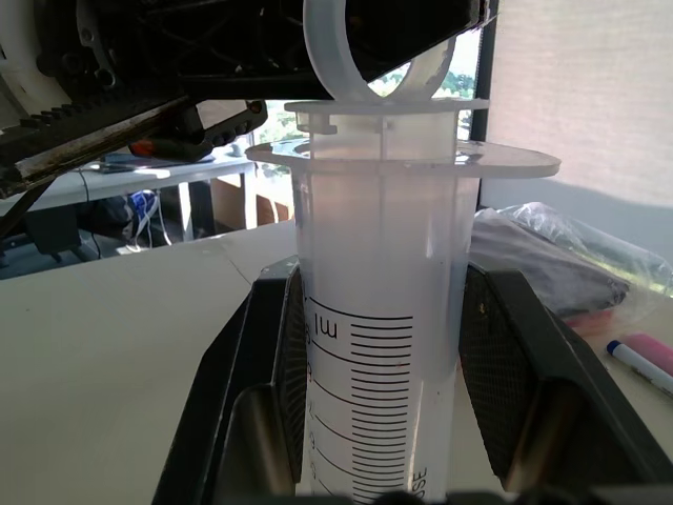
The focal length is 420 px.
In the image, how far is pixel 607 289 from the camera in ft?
1.233

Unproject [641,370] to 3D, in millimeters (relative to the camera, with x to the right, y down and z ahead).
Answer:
(258, 99, 345)

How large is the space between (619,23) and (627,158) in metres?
0.205

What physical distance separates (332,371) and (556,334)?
0.143 ft

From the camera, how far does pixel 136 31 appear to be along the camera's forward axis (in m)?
0.093

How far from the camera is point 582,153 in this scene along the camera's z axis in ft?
2.423

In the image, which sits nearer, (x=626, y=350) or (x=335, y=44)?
(x=335, y=44)

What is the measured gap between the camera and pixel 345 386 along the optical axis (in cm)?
8.7

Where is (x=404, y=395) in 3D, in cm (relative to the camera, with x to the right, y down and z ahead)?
(1.5, 2.9, 8.6)

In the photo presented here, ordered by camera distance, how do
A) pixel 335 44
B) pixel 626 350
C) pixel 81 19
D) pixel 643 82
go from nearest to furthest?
pixel 335 44 → pixel 81 19 → pixel 626 350 → pixel 643 82

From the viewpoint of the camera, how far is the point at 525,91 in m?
0.795

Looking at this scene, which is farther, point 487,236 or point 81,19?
point 487,236

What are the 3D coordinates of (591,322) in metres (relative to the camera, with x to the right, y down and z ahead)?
(0.244, 0.067, 0.391)

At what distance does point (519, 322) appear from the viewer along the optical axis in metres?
0.067

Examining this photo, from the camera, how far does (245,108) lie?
0.119 meters

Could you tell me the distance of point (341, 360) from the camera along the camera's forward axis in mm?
86

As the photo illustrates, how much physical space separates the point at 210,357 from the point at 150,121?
0.212 feet

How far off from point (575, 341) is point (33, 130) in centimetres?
10.5

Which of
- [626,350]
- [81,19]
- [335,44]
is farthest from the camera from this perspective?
[626,350]

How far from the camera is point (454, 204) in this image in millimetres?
75

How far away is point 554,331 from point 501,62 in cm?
90.2

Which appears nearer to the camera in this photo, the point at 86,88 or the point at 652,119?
the point at 86,88

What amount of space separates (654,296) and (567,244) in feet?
0.291
